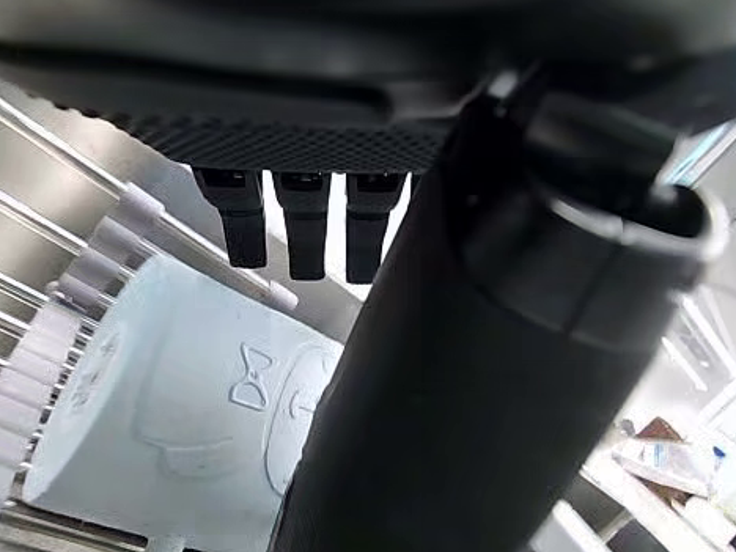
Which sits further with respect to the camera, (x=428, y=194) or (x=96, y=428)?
(x=96, y=428)

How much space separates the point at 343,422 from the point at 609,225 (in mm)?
40

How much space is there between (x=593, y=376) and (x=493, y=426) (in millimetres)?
12

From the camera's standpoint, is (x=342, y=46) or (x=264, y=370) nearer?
(x=342, y=46)

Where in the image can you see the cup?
(170, 411)

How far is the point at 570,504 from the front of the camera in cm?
46.4

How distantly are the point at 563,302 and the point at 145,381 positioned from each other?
10.6 centimetres

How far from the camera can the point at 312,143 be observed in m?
0.073

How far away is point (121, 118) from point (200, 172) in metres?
0.051

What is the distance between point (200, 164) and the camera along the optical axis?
82mm

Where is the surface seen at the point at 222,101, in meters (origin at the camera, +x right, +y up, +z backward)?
(-0.017, 0.020, -0.054)

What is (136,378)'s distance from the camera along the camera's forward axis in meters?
0.115

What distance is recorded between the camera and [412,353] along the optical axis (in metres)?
0.054

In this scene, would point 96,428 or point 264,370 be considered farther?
point 264,370

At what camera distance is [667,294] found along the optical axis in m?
0.049

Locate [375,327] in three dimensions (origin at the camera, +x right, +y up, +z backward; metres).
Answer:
(0.001, -0.007, -0.060)

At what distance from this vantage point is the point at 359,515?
6.3 cm

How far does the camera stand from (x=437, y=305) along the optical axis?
52mm
